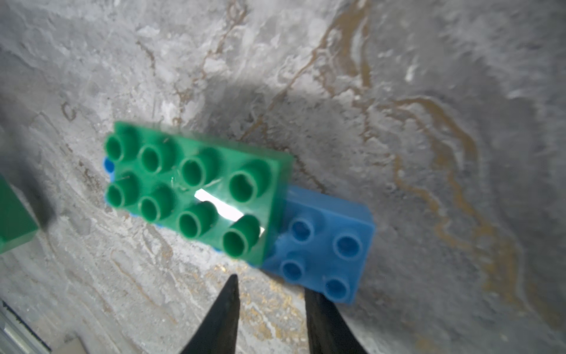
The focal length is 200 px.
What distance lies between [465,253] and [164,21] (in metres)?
0.167

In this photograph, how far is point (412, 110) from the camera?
0.076 metres

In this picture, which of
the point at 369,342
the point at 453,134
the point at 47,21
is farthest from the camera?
the point at 47,21

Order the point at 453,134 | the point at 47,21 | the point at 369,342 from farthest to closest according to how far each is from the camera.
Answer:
the point at 47,21, the point at 369,342, the point at 453,134

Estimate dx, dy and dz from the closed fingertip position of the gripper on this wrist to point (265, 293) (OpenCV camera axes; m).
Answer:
(-0.006, 0.011, 0.013)

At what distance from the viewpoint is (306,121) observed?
0.087 m

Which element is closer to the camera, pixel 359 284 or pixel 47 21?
pixel 359 284

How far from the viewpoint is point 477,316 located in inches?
3.19

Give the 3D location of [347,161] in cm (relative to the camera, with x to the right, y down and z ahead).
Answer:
(3.1, -0.5, 8.5)

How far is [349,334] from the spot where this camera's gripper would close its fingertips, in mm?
41

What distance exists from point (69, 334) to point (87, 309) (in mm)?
50

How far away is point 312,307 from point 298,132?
69mm

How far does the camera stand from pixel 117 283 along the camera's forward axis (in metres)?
0.145

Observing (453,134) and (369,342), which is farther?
(369,342)

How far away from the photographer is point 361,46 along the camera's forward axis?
0.252 ft

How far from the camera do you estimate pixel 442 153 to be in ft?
0.247

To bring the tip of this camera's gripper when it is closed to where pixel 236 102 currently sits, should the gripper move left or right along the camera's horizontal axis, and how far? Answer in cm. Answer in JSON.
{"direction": "left", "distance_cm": 1.9}

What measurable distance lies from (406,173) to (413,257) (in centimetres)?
3.4

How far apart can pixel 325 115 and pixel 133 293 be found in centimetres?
17.0

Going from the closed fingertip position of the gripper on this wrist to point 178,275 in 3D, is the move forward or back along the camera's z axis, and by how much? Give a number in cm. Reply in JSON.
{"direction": "forward", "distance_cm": 3.0}

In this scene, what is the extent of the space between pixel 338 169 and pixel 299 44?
52 mm

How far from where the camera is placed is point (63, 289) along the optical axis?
16.8 centimetres

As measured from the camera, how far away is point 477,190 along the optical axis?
74 millimetres

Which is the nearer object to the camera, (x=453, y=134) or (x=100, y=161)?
(x=453, y=134)

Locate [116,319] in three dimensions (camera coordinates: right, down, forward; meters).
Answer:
(-0.122, 0.105, 0.153)

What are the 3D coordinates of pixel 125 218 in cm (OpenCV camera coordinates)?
(-9.8, 2.8, 13.0)

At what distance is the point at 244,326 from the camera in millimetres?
116
